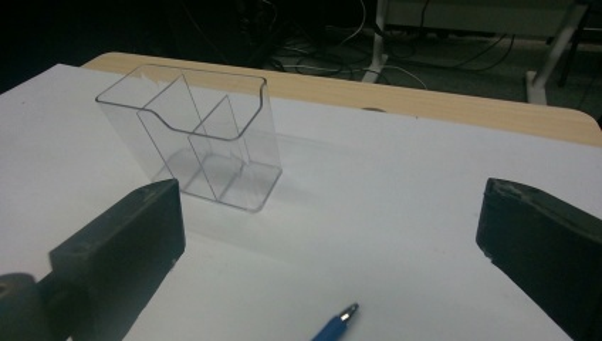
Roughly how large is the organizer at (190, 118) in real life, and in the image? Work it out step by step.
Actual size ≈ 13.7 cm
Edge pixels: (112, 126), (277, 146)
Size in the image = sqrt((277 - 112)^2 + (146 - 126)^2) = 166 px
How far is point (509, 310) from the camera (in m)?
0.203
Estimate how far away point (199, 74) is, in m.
0.262
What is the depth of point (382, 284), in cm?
22.2
